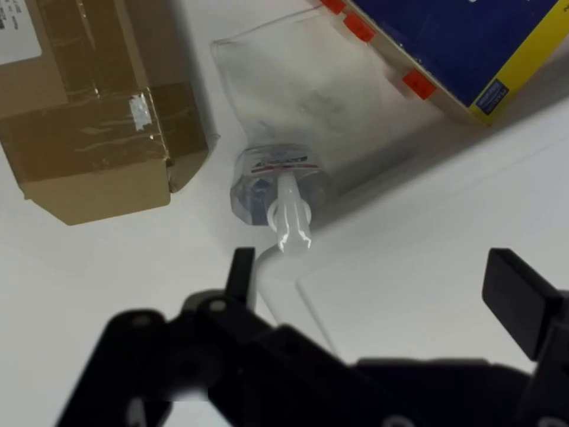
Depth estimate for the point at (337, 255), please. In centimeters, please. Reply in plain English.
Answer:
The range from the camera to the point at (337, 255) is 28.5cm.
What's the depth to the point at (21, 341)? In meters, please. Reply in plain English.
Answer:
The distance from the camera to the point at (21, 341) is 0.425m.
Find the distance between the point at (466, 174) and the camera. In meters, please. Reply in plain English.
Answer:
Along the camera's viewing axis, the point at (466, 174) is 0.276m out.
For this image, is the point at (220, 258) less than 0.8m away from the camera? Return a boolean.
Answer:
True
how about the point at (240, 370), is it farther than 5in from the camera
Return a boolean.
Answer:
False
